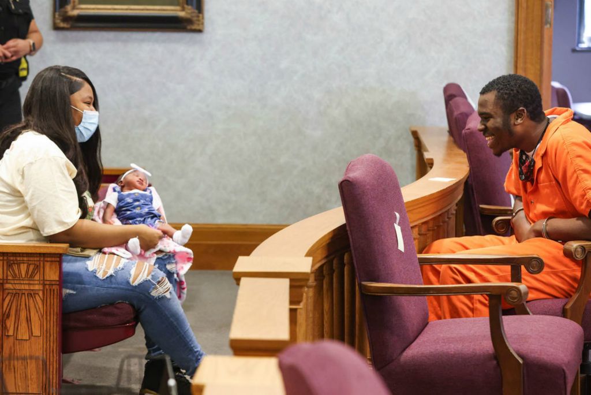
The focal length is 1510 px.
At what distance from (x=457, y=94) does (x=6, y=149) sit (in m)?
3.84

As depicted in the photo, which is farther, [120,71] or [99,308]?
[120,71]

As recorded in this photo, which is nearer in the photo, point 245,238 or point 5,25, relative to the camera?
point 5,25

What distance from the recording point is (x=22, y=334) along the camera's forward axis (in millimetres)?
4969

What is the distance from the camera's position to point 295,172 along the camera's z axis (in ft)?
32.4

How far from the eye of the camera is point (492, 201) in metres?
6.46

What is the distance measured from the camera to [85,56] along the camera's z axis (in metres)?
9.64

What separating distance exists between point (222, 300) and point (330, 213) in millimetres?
3951

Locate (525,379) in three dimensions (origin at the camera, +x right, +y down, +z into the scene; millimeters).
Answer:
(585, 462, 3836)

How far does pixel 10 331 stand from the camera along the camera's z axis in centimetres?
496

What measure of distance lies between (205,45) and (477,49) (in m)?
1.74

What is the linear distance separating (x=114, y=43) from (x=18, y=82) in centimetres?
127

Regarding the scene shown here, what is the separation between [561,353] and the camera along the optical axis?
3.87m

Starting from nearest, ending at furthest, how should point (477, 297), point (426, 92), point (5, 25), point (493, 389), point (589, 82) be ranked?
point (493, 389) → point (477, 297) → point (5, 25) → point (426, 92) → point (589, 82)

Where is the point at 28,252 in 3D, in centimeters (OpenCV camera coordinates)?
(-86, 18, 485)

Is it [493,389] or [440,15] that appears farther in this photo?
[440,15]

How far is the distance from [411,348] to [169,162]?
5.98 meters

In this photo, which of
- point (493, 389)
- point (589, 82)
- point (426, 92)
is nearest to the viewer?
point (493, 389)

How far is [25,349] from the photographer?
4983 mm

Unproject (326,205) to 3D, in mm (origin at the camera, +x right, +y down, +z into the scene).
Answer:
(204, 51, 9952)

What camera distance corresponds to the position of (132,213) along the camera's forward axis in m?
6.03

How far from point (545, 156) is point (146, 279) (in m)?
1.44

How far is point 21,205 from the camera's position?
5.11 meters
